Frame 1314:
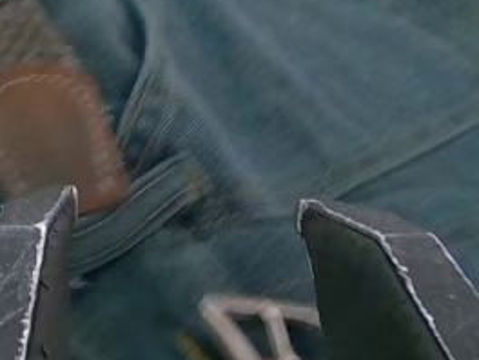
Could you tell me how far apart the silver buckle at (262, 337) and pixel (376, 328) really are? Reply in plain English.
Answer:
Somewhere around 7.9 cm.
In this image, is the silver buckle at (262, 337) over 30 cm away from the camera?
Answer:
Nope.
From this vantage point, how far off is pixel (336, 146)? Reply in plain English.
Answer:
Roughly 24.6 cm.
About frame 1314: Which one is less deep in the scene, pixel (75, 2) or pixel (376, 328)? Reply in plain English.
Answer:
Pixel (376, 328) is closer to the camera.
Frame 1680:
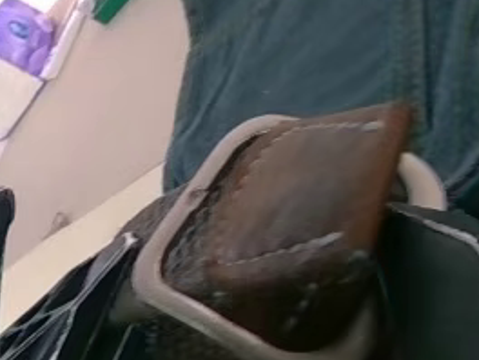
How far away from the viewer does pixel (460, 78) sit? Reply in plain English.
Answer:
Looks like 20.4 cm.
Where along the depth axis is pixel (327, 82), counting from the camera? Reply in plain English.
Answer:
About 26.7 cm from the camera.
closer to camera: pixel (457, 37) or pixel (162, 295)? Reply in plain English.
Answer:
Pixel (162, 295).
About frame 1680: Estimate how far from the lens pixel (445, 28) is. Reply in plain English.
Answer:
Roughly 22.1 cm from the viewpoint.
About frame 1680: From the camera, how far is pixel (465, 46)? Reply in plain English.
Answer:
20.7 cm, roughly.
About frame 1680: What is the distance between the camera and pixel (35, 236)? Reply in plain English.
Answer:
The depth is 49.4 cm.
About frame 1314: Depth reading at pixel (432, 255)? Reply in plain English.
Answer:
About 8.0 cm.
